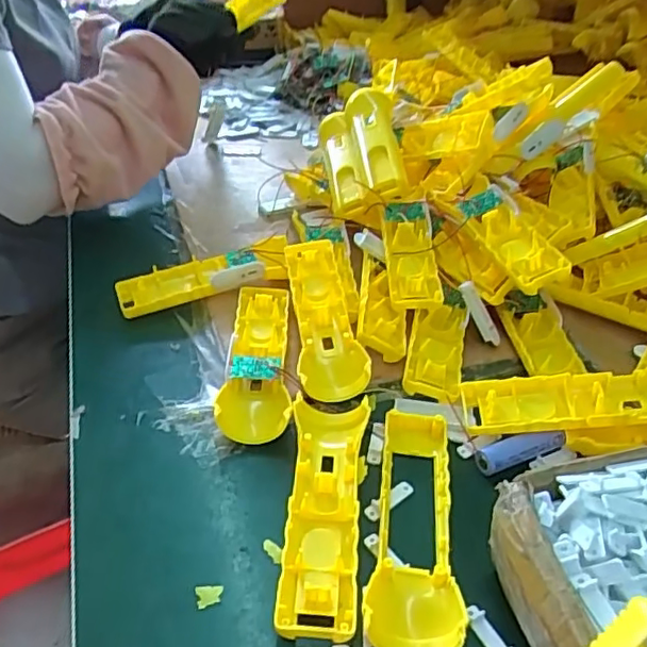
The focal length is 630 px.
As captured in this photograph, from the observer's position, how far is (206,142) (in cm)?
86.3

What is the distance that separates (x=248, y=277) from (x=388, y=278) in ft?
0.416

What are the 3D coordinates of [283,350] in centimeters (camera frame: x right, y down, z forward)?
(-3.2, 2.2, 50.0)

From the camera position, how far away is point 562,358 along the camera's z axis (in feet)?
1.600

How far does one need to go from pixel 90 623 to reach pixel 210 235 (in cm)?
42.4

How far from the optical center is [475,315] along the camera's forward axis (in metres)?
0.524

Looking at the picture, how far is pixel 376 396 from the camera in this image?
0.480 m

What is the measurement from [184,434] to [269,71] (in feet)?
2.511

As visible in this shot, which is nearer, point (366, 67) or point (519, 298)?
point (519, 298)

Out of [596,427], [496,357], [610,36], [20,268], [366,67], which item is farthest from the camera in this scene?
[610,36]

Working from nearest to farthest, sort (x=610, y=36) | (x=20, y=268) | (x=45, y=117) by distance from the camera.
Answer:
(x=45, y=117) → (x=20, y=268) → (x=610, y=36)

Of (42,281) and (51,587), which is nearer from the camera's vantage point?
(42,281)

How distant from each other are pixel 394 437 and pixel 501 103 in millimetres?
365

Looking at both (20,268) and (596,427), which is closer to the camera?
(596,427)

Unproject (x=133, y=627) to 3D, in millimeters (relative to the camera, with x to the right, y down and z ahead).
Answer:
(-101, 162, 334)

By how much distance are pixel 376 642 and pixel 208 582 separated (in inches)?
3.93

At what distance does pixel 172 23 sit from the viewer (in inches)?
28.01

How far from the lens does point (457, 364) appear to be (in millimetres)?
484

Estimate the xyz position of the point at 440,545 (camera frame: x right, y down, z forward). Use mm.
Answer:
(67, 128, 363)

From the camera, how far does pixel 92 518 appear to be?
15.17 inches

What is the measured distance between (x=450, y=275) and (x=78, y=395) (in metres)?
0.328

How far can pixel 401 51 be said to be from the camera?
102.4cm

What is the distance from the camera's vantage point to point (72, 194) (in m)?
0.623
